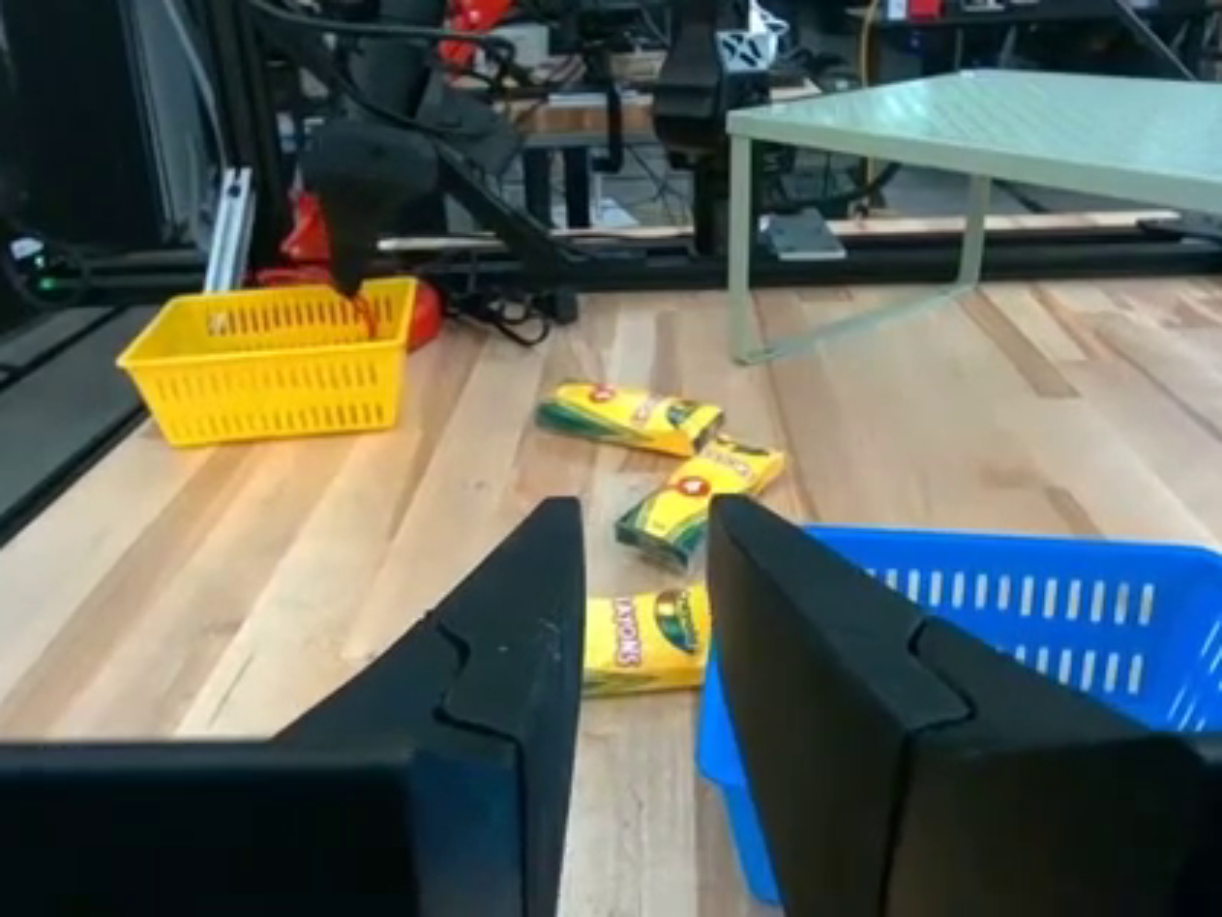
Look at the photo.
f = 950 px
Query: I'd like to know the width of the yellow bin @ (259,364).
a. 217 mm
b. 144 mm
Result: b. 144 mm
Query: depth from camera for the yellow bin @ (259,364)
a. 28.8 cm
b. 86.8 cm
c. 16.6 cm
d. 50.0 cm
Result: d. 50.0 cm
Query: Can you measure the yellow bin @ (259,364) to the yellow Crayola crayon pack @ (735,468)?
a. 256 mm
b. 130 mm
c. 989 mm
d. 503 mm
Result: a. 256 mm
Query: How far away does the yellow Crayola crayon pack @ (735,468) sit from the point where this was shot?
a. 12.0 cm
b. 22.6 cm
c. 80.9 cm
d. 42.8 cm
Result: d. 42.8 cm
